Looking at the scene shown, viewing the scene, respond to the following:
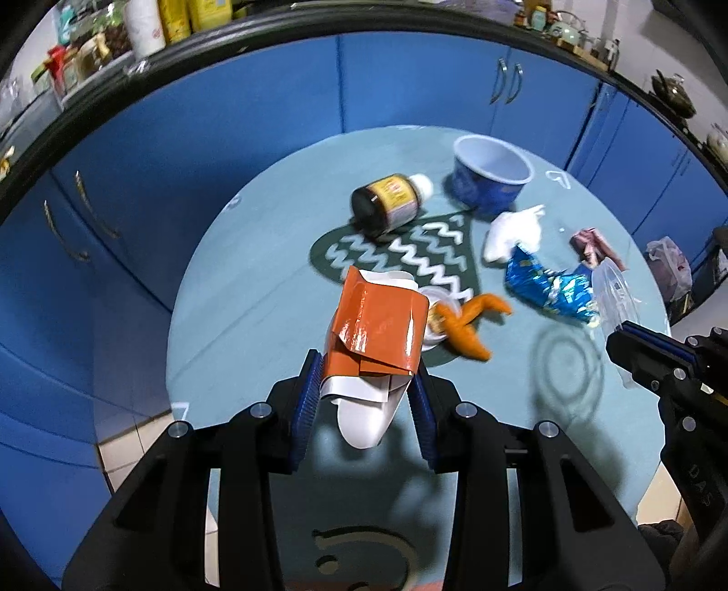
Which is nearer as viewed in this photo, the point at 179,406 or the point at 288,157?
the point at 179,406

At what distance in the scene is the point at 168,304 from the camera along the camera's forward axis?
0.400 meters

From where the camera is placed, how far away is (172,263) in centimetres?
35.0

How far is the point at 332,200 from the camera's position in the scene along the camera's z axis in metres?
0.268

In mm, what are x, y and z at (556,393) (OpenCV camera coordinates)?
(147, 76, 166)

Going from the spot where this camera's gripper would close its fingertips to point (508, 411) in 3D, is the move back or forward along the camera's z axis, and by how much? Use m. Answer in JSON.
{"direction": "forward", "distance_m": 0.033}

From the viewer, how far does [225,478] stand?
50 mm

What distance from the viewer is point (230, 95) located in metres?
0.226

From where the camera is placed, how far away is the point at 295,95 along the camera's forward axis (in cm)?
27.1

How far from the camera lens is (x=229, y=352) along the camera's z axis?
189 mm

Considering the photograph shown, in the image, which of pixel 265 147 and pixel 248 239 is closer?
pixel 248 239

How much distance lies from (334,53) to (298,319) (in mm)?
312

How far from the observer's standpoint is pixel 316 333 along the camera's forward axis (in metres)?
0.197

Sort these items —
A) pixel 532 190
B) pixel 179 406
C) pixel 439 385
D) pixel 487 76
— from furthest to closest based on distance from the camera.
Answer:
pixel 487 76 > pixel 532 190 > pixel 179 406 > pixel 439 385

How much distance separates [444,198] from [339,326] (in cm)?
22.1

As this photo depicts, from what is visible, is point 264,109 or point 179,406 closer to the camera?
point 179,406

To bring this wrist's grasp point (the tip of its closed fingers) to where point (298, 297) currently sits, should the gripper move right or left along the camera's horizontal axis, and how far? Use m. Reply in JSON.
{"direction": "left", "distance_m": 0.049}

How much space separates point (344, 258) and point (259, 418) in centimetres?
17.0

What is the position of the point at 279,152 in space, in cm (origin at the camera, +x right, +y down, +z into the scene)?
(-10.9, -18.4, 32.4)

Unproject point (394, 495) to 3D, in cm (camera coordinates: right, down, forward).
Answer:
(2.0, 12.5, 13.9)

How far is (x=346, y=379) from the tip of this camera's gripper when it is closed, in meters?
0.031

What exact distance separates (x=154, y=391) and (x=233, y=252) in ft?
1.963

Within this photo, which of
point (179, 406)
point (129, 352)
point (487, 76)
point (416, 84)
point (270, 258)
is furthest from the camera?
point (129, 352)

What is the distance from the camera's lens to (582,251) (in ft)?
0.772

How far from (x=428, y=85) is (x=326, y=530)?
21.24 inches

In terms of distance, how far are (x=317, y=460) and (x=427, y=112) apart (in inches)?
19.49

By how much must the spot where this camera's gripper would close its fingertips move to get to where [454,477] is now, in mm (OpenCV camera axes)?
(59, 82, 13)
